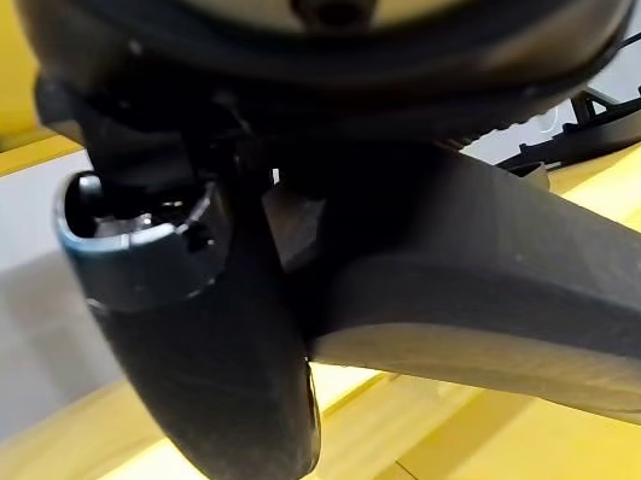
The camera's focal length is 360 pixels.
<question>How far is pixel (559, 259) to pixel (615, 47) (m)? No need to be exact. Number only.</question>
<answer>0.05</answer>
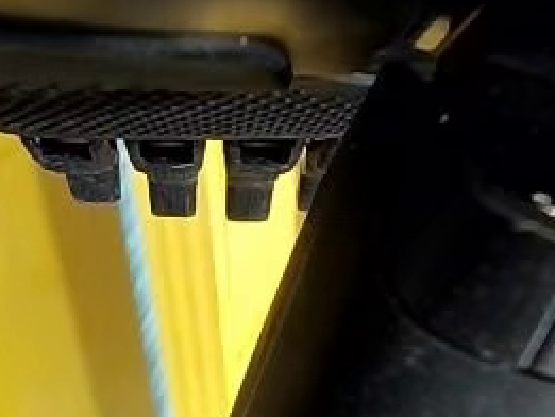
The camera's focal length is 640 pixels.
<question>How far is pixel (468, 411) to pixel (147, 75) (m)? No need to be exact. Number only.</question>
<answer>0.05</answer>
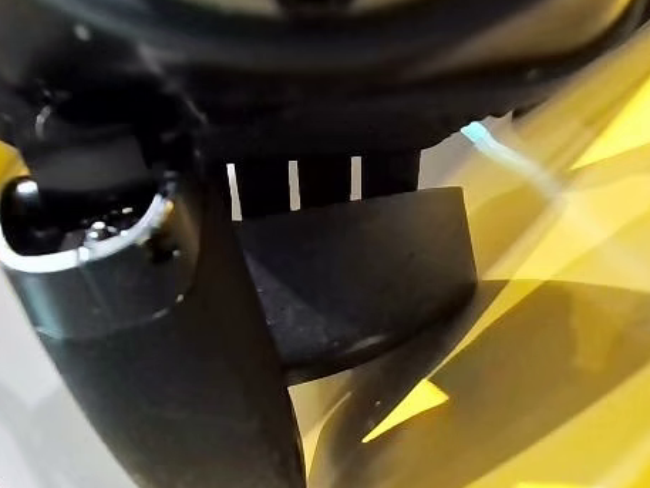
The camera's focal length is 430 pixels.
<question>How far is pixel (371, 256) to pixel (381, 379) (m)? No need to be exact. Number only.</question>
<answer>0.05</answer>
